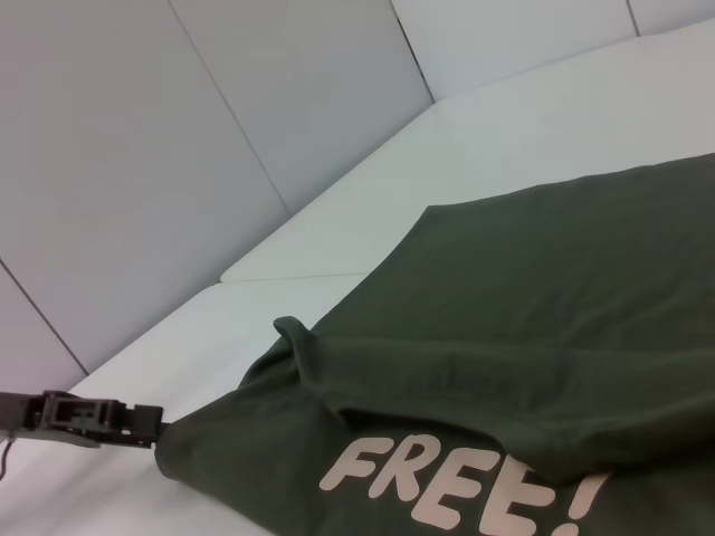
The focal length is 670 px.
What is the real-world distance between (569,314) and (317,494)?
0.205 meters

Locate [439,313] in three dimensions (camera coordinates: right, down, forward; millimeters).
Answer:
(62, 36, 558)

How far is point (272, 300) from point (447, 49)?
672mm

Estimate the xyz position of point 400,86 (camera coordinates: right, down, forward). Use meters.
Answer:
(0.068, -0.344, 1.271)

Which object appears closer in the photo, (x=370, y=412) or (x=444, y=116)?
(x=370, y=412)

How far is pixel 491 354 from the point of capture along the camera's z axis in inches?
18.18

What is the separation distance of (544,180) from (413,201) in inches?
7.83

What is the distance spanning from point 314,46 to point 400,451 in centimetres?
87.7

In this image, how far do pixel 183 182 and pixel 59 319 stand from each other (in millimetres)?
254

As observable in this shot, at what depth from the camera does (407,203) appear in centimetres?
86.9

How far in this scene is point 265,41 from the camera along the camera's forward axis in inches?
42.16

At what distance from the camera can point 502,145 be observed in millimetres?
889

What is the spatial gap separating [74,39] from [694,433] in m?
0.858

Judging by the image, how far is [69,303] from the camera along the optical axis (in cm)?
86.7

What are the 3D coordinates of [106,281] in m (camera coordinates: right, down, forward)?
(-0.339, 0.016, 0.899)

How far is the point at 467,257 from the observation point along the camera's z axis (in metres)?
0.631

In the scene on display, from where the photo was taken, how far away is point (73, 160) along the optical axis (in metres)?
0.873

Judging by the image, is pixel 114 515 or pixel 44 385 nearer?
pixel 114 515

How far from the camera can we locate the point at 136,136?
929 mm

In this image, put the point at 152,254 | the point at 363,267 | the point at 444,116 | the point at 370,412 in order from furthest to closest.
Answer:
the point at 444,116 → the point at 152,254 → the point at 363,267 → the point at 370,412

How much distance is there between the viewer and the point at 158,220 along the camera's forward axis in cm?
94.8

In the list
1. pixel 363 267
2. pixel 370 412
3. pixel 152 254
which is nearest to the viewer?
pixel 370 412

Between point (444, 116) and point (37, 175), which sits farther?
point (444, 116)
